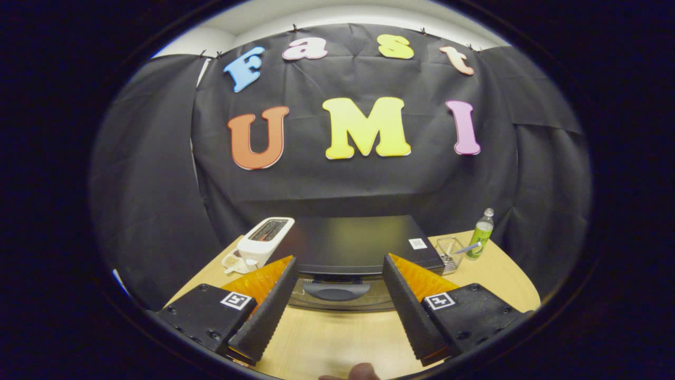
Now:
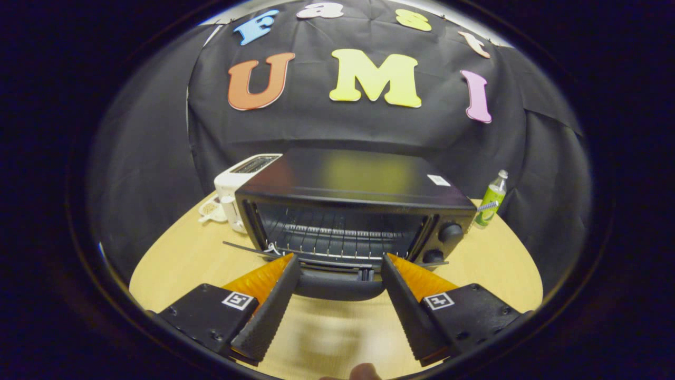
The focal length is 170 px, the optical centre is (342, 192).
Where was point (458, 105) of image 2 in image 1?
[446, 143]
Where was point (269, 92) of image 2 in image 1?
[270, 152]
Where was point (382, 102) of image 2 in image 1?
[374, 155]
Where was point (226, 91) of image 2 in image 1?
[229, 147]
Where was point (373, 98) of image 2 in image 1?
[366, 153]
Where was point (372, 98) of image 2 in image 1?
[364, 153]
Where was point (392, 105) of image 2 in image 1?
[383, 157]
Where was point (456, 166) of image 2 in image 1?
[450, 202]
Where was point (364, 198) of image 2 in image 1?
[359, 270]
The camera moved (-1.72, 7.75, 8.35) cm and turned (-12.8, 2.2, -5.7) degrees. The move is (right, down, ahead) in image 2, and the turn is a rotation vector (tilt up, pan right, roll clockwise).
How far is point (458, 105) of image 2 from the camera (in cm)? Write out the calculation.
In image 1: (446, 143)
Lens distortion: too large to triangulate
Depth by eye: about 46.9 cm
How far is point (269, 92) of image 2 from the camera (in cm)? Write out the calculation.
In image 1: (270, 152)
Lens distortion: too large to triangulate
Depth by eye: about 49.7 cm
